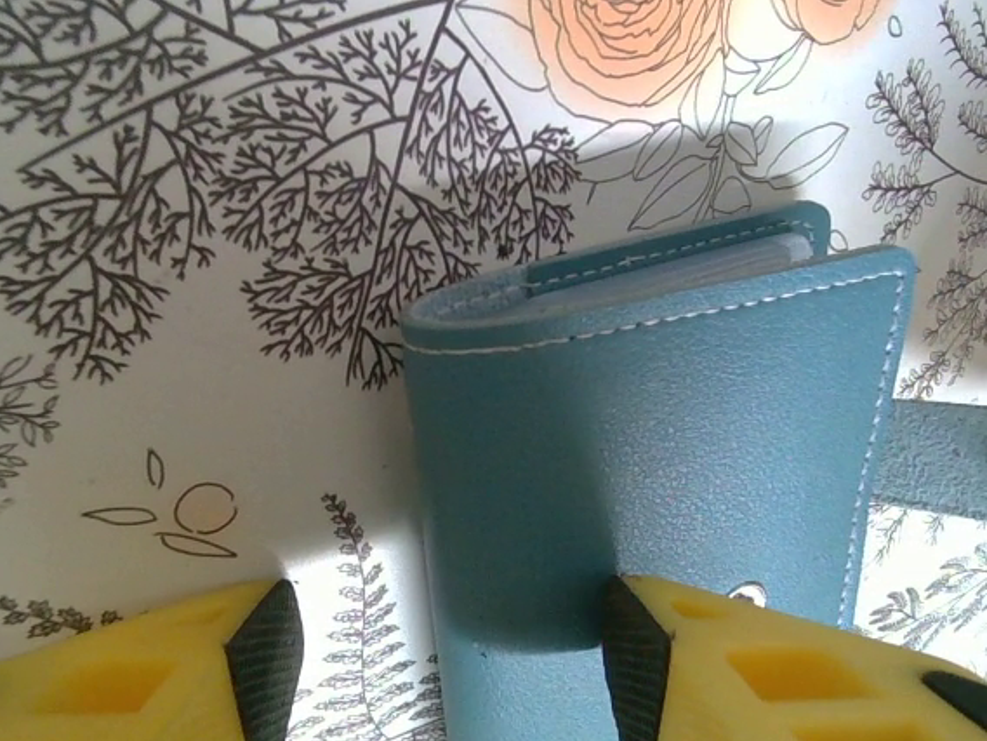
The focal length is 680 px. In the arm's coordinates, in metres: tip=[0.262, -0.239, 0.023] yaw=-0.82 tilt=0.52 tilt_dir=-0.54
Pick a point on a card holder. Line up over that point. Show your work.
Card holder: pixel (687, 435)
Going straight down, the gripper lands at: (449, 607)
Gap right in the image ≈ 0.029 m
Gap up in the image ≈ 0.025 m
Image right, in the arm's axes = (cos(yaw), sin(yaw)) = (cos(-0.82), sin(-0.82)) = (0.682, -0.731)
Image up, in the arm's axes = (-sin(yaw), cos(yaw)) = (0.731, 0.682)
Move = gap right * image right + gap up * image up = 0.029 * (0.682, -0.731) + 0.025 * (0.731, 0.682) = (0.038, -0.004) m
Goal = tip + move = (0.262, -0.239) + (0.038, -0.004) = (0.300, -0.243) m
Length of the move = sqrt(0.038^2 + (-0.004)^2) = 0.038 m
Lined up already (within 0.02 m)? 0.038 >= 0.02, so no
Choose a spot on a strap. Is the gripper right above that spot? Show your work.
Strap: pixel (935, 454)
Going straight down, the gripper lands at: (449, 607)
Gap right in the image ≈ 0.090 m
Gap up in the image ≈ 0.007 m
Image right, in the arm's axes = (cos(yaw), sin(yaw)) = (cos(-0.82), sin(-0.82)) = (0.682, -0.731)
Image up, in the arm's axes = (-sin(yaw), cos(yaw)) = (0.731, 0.682)
Move = gap right * image right + gap up * image up = 0.090 * (0.682, -0.731) + 0.007 * (0.731, 0.682) = (0.066, -0.061) m
Goal = tip + move = (0.262, -0.239) + (0.066, -0.061) = (0.328, -0.300) m
Length of the move = sqrt(0.066^2 + (-0.061)^2) = 0.090 m
Lined up (within 0.02 m)? 0.090 >= 0.02, so no
